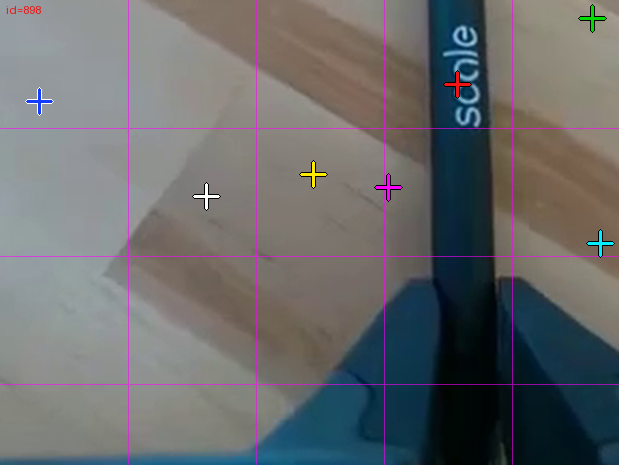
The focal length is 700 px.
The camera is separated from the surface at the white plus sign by 120 mm.
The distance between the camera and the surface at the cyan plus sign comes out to 110 mm.
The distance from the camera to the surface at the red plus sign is 102 mm.
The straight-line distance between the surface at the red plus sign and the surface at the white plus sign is 46 mm.
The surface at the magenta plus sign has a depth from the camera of 117 mm.
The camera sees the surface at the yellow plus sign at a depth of 119 mm.
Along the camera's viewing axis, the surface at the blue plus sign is 128 mm out.
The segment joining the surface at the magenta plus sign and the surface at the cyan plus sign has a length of 37 mm.
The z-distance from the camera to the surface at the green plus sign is 119 mm.
